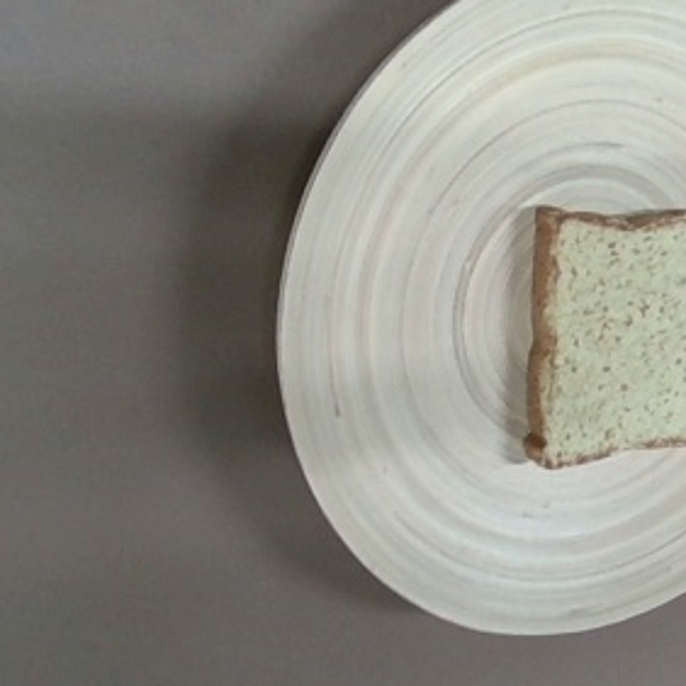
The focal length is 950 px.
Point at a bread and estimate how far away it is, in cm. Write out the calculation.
Location: (672, 312)
Opposite edges: (667, 444), (673, 213)
Span in the image = √((673 - 667)² + (444 - 213)²) = 231 px
True span ≈ 11.0 cm
Depth = focal length × true span / span in the image = 950 × 11.0 / 231 = 45.2 cm
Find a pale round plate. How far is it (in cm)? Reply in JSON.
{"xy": [611, 81], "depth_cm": 40.2}
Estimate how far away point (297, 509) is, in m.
0.426
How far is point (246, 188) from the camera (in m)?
0.373
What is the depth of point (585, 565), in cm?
46.6
